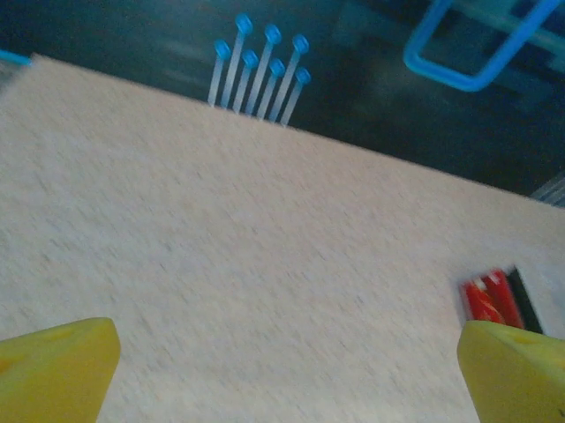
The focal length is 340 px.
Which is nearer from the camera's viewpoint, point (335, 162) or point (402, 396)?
point (402, 396)

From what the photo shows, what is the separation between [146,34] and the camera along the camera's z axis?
1.426 feet

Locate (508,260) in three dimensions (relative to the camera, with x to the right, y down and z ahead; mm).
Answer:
(337, 74, 509)

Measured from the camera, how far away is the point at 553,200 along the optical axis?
0.648m

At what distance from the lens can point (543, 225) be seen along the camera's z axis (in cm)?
60.3

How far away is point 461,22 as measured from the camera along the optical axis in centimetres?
41.4

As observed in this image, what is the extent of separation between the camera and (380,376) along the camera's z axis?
13.12 inches

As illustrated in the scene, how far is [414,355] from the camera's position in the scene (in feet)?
1.178

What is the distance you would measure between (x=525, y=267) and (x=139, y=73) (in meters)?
0.631

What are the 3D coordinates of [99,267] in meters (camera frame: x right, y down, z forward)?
(-0.165, 0.051, 0.308)

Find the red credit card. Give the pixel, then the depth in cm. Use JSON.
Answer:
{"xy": [488, 298], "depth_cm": 40.1}

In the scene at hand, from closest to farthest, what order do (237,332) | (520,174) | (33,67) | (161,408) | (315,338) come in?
1. (161,408)
2. (237,332)
3. (315,338)
4. (33,67)
5. (520,174)

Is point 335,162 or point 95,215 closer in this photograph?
point 95,215

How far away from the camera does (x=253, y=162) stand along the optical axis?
1.500 ft

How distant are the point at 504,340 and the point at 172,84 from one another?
0.503 metres

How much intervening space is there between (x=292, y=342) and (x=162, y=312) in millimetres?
122

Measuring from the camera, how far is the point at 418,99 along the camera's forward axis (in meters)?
0.494

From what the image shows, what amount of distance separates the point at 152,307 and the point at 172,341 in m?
0.036
